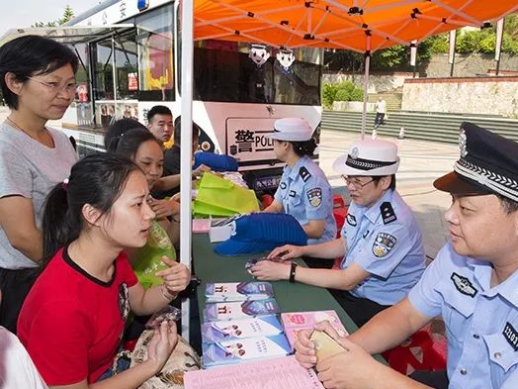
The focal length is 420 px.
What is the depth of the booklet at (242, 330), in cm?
140.1
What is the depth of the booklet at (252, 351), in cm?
129.9
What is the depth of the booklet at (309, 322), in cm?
148.3
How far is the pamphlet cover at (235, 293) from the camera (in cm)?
168.0
